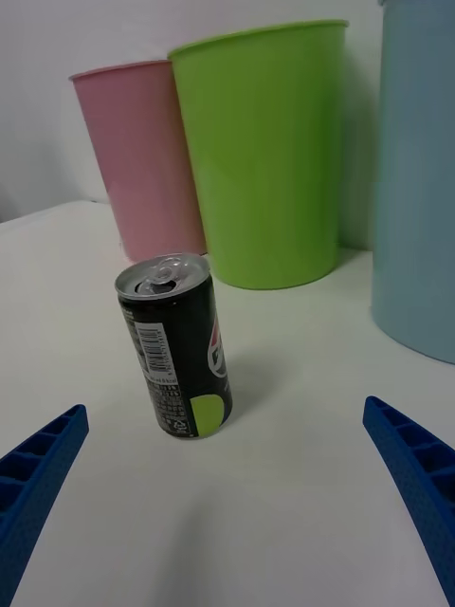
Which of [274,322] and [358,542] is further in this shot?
[274,322]

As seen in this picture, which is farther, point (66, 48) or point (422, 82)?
point (66, 48)

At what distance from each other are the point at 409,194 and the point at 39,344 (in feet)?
1.095

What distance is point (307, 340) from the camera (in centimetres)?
30.3

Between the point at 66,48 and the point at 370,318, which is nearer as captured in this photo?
the point at 370,318

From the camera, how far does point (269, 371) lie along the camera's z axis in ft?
0.908

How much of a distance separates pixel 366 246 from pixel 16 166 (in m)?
0.997

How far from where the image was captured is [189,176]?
0.426 meters

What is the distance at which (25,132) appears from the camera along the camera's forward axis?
0.895 m

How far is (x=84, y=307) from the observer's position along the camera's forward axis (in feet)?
1.331

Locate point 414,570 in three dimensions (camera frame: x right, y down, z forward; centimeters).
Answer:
(8.1, 11.1, 15.5)

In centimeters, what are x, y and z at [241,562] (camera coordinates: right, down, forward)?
(0.8, 11.6, 16.7)

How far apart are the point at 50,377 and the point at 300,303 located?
229mm

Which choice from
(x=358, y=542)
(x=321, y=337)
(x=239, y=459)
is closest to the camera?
(x=358, y=542)

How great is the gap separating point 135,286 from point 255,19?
1.254 feet

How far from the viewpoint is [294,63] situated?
28.0cm

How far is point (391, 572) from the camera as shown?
0.511 ft

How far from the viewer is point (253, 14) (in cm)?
40.5

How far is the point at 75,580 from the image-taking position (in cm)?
17.0

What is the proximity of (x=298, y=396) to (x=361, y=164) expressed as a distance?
277 mm

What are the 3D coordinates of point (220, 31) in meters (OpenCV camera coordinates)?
(-0.004, -0.329, 0.440)

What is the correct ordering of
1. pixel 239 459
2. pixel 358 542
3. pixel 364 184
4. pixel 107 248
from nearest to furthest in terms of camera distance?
pixel 358 542
pixel 239 459
pixel 364 184
pixel 107 248

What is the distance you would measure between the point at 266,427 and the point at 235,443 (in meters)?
0.022
